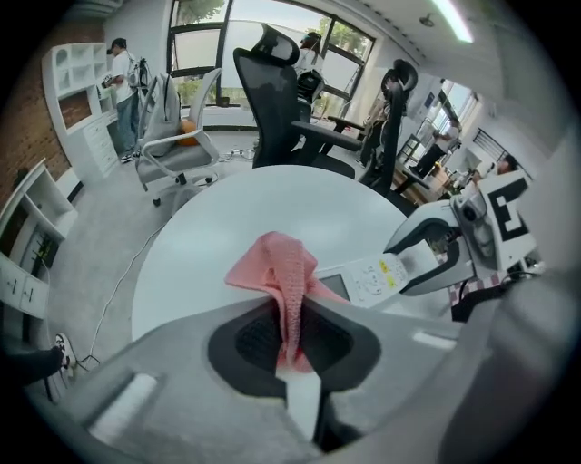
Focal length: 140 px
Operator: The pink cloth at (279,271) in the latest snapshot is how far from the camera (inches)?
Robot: 3.7
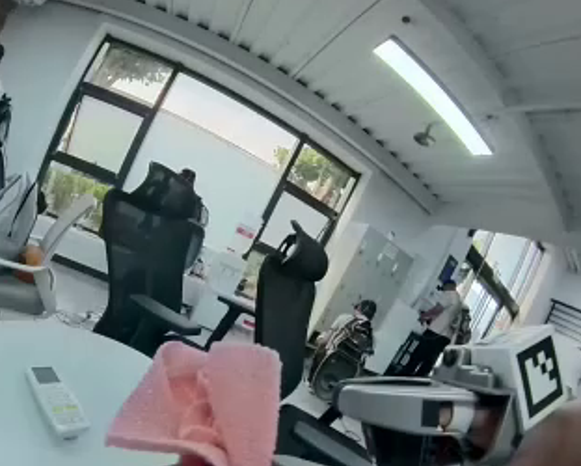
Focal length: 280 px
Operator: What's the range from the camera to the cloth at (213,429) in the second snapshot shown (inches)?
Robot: 2.8
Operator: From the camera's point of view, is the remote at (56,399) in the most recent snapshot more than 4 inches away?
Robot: Yes.
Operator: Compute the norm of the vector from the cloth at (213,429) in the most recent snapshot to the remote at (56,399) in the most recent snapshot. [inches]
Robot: 14.1
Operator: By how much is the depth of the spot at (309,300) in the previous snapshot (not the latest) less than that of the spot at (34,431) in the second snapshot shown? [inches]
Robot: 3.9
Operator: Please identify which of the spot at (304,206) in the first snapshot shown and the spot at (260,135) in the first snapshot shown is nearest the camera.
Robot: spot at (304,206) in the first snapshot shown
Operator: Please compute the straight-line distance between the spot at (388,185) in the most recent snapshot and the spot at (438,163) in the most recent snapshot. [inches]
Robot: 29.3
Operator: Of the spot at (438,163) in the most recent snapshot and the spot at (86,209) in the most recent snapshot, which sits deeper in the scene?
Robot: spot at (438,163) in the most recent snapshot
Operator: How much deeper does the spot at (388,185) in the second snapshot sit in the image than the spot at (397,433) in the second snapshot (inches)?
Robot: 155.1
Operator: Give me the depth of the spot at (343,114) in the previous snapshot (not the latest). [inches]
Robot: 95.4
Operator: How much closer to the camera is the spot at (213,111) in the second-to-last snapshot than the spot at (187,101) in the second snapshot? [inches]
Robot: 61.5
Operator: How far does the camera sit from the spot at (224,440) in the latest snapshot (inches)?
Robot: 2.7
